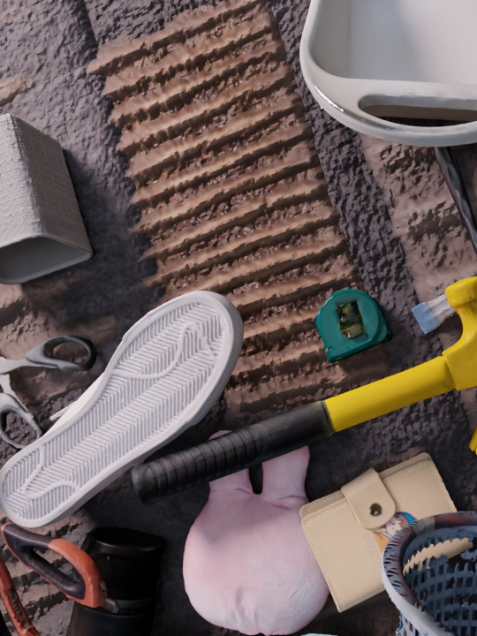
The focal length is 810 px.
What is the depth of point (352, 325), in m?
0.641
